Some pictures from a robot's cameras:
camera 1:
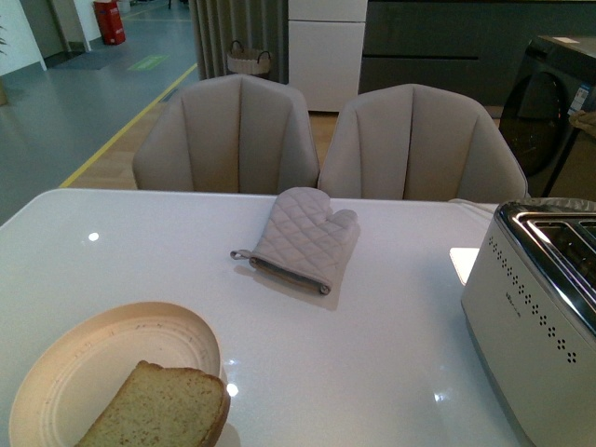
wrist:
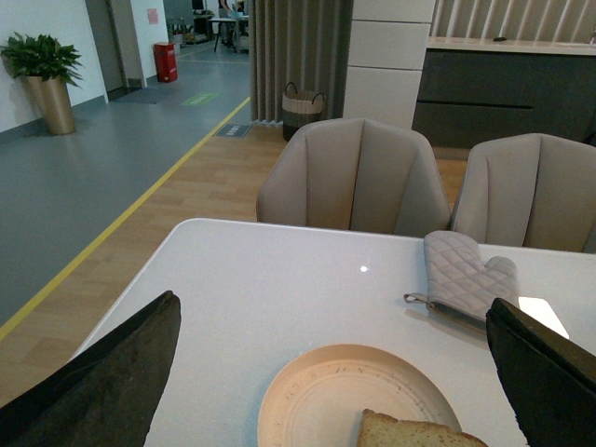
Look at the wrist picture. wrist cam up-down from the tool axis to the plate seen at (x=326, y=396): 34cm down
